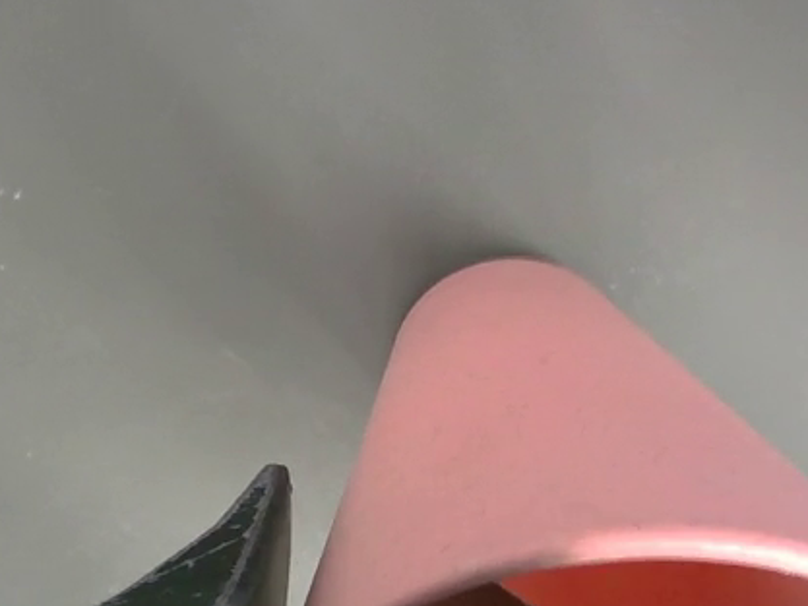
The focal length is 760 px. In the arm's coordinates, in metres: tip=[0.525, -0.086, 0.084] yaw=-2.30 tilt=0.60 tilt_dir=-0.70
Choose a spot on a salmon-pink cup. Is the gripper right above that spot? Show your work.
Salmon-pink cup: pixel (547, 463)
Spot straight below the gripper: (331, 394)
Offset right in the picture ≈ 0.028 m
Offset up in the picture ≈ 0.027 m, ignoring height (the point only appears below the landing spot because of the viewpoint)
Picture right, in the arm's axes = (cos(yaw), sin(yaw)) = (cos(-2.30), sin(-2.30)) = (-0.666, -0.746)
Picture up, in the arm's axes = (-sin(yaw), cos(yaw)) = (0.746, -0.666)
Move = offset right × picture right + offset up × picture up = 0.028 × (-0.666, -0.746) + 0.027 × (0.746, -0.666) = (0.001, -0.039) m
Goal = tip + move = (0.525, -0.086) + (0.001, -0.039) = (0.526, -0.125) m
Distance to move = √(0.001² + (-0.039)²) = 0.039 m
Lined up (within 0.02 m)? 0.039 ≥ 0.02, so no
